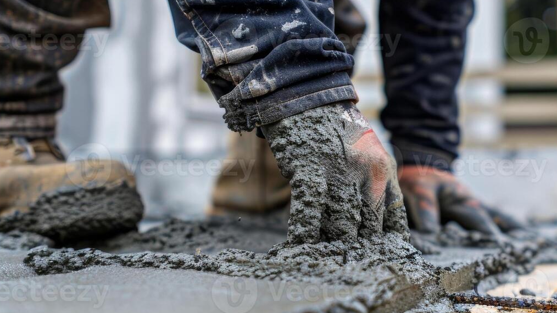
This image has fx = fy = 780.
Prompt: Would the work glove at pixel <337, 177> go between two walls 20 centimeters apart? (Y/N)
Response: Y

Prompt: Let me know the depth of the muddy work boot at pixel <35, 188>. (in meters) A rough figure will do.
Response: Approximately 1.04 meters.

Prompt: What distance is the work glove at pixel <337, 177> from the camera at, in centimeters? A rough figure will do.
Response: The depth is 80 centimeters.

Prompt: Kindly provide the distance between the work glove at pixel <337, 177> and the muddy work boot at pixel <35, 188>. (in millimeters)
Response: 477 millimeters

